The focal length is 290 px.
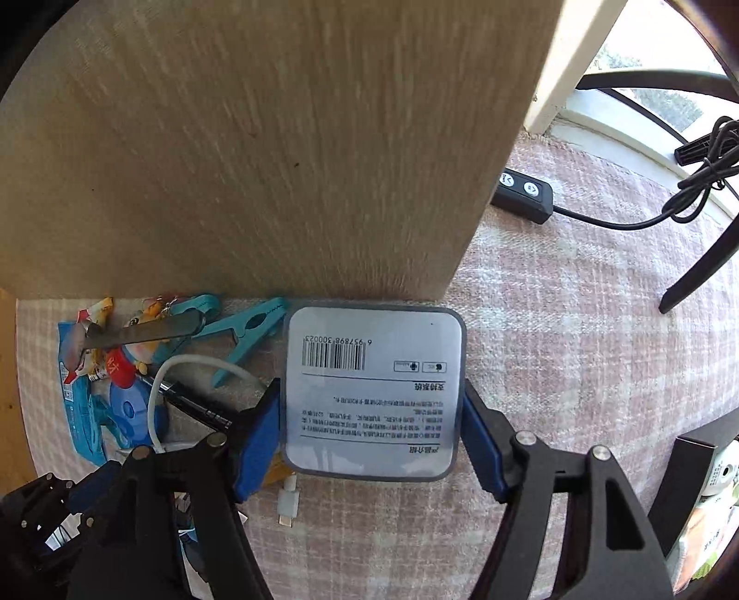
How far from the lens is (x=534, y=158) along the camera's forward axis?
0.464 feet

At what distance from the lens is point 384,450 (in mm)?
96

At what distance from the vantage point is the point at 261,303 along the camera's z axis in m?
0.136

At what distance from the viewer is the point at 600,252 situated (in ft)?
0.434

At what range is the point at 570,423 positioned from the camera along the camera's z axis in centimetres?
12.4

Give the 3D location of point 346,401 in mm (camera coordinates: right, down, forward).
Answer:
(-8, 34, 99)

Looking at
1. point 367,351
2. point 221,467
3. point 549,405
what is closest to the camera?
point 221,467

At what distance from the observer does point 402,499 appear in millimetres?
121

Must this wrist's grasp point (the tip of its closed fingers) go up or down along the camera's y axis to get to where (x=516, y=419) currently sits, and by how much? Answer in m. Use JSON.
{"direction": "down", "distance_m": 0.022}

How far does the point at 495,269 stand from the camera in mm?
136

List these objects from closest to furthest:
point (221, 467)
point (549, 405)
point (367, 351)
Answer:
point (221, 467) → point (367, 351) → point (549, 405)

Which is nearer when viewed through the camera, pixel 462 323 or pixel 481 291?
pixel 462 323

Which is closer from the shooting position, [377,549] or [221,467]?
[221,467]

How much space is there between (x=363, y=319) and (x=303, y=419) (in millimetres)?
44

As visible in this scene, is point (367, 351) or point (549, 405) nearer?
point (367, 351)

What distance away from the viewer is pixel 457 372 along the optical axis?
0.098m

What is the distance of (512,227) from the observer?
138 mm

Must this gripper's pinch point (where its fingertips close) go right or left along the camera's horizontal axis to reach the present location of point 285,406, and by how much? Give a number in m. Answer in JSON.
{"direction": "left", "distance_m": 0.033}

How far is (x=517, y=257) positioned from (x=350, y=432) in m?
0.120

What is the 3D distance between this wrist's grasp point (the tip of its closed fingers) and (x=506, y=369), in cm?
6.9

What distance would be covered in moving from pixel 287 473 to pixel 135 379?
11.4 centimetres

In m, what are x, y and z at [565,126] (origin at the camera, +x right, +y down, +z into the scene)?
(0.143, -0.133, 0.138)

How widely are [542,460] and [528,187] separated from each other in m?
0.135

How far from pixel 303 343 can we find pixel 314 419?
0.095 ft

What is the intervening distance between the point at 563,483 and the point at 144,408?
0.206m

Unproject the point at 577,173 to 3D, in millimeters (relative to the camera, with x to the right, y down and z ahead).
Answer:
(142, -92, 139)

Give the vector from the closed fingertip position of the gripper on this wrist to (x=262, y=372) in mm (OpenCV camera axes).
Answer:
(-57, -3, 9)
